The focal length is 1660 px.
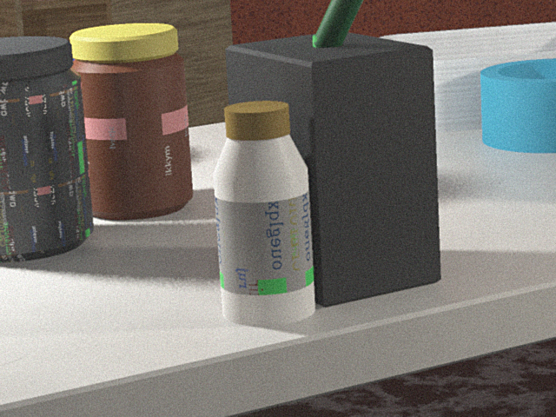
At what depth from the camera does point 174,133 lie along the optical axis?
98.5 centimetres

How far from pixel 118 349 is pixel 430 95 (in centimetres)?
19.4

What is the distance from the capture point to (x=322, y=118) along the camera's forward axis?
77.3 cm

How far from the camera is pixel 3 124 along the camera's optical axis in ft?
2.909

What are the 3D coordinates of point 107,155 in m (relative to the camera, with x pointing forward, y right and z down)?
(0.976, -0.101, -0.031)

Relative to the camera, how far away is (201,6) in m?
3.042

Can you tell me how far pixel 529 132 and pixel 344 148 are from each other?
0.350 metres

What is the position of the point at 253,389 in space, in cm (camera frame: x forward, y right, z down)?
(74.4, -1.1, 8.1)

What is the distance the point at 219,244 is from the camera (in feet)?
2.558

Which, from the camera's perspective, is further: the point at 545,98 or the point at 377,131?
the point at 545,98

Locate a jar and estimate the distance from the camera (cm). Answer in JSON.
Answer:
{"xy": [135, 120], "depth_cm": 97.0}

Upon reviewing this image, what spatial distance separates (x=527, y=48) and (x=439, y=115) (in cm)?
18.4

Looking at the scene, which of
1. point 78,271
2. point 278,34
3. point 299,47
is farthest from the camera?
point 278,34

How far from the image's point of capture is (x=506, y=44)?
4.382 ft

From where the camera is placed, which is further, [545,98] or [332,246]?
[545,98]

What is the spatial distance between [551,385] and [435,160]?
190.7cm

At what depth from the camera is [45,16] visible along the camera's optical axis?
10.473 feet

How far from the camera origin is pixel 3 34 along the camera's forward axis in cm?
278.1
